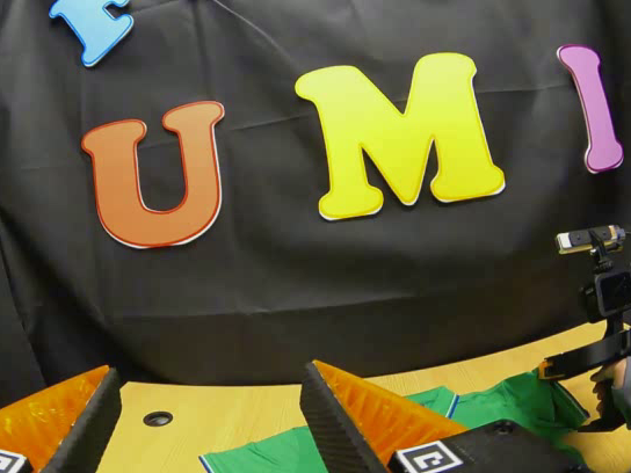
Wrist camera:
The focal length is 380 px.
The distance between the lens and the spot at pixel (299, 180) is 63 centimetres.
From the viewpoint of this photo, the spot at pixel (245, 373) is 65 centimetres away.
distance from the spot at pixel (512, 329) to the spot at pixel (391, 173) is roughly 41 centimetres
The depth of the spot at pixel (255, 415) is 55 centimetres.
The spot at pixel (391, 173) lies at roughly 61 centimetres from the camera.
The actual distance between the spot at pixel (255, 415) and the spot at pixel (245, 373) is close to 12 centimetres.
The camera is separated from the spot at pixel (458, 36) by 60 centimetres.
